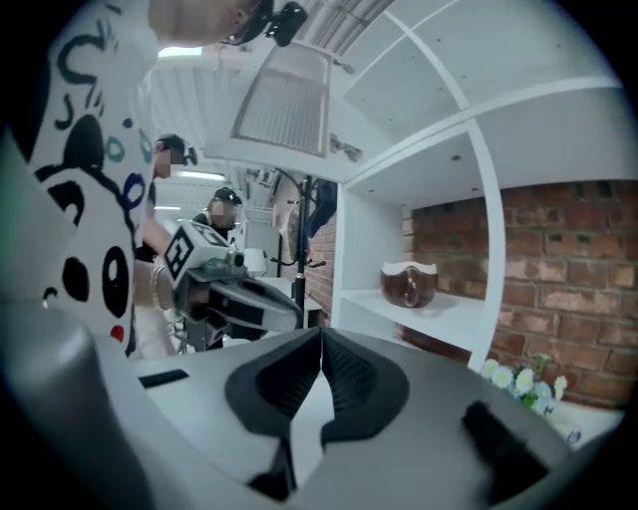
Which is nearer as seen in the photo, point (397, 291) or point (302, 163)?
point (397, 291)

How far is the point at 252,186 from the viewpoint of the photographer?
3.07m

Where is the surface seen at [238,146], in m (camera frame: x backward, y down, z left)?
(-0.235, -0.216, 0.161)

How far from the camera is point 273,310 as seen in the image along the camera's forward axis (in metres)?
0.15

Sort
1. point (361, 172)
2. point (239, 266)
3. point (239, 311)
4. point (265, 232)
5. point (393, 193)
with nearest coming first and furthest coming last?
point (239, 311)
point (239, 266)
point (361, 172)
point (393, 193)
point (265, 232)

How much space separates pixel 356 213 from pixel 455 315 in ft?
0.92

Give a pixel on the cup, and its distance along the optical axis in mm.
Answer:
(409, 283), 202 mm

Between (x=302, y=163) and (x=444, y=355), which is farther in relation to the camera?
(x=444, y=355)

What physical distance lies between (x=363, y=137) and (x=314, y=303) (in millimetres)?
949

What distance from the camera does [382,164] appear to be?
0.746ft

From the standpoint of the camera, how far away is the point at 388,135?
1.330 feet

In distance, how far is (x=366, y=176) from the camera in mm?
265

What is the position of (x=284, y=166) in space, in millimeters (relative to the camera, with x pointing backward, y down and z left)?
(-277, -185, 74)

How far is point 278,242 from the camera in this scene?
90.28 inches

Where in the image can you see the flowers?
[523,379]

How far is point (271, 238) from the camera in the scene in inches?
88.68

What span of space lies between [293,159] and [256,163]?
3.01 inches

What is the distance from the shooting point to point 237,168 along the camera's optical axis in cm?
272.0

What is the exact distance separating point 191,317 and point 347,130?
1.651 ft
